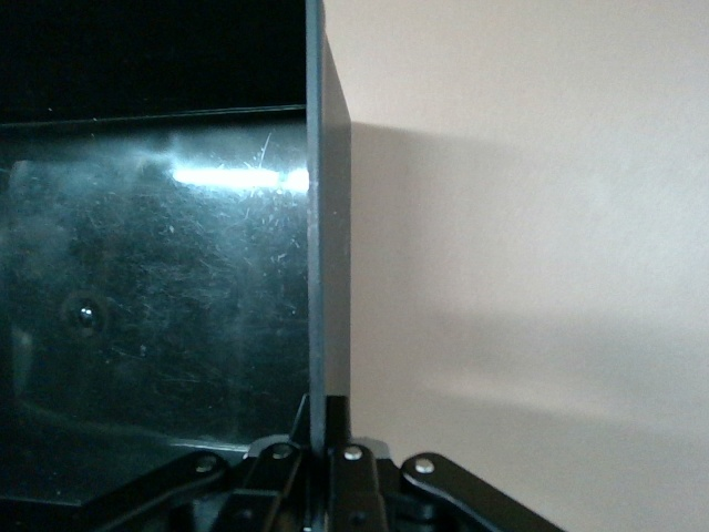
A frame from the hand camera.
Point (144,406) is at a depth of 24 cm.
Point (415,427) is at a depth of 24 cm.
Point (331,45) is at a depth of 23 cm.
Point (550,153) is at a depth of 22 cm.
